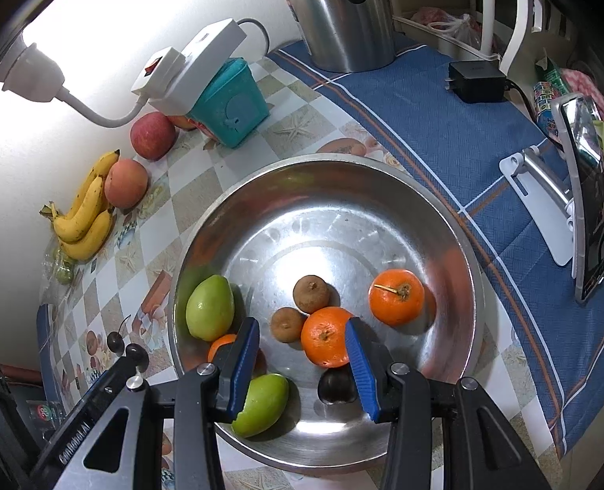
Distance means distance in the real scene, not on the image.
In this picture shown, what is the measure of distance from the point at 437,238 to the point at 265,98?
0.274 metres

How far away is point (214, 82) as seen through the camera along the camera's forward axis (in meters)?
0.183

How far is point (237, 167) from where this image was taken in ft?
0.815

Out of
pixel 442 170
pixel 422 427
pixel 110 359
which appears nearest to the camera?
pixel 422 427

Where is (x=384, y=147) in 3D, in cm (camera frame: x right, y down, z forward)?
(7.6, -9.1, 20.2)

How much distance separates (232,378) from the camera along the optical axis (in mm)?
71

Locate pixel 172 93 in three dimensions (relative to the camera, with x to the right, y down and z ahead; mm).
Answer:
(-109, -132, 155)

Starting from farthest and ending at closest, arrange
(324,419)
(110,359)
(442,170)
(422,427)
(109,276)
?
1. (109,276)
2. (110,359)
3. (442,170)
4. (324,419)
5. (422,427)

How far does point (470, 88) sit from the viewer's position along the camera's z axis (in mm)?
175

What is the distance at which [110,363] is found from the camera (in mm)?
231

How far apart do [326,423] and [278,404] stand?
0.044 meters

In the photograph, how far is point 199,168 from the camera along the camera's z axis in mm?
269

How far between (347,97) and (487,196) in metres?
0.182

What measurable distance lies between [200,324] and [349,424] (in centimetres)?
13.6

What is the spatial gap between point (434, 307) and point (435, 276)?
0.87 inches

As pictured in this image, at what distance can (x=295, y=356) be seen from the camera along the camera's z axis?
0.561ft

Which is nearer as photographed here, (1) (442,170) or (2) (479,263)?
(2) (479,263)

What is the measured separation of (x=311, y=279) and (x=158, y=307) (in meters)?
0.181

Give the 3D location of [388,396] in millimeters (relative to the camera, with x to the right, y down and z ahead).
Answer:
(27, 47, 61)

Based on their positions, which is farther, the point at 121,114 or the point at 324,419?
the point at 121,114

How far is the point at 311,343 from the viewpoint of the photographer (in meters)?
0.139

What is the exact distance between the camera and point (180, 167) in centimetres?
28.4

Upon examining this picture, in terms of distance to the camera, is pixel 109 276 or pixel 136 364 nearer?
pixel 136 364
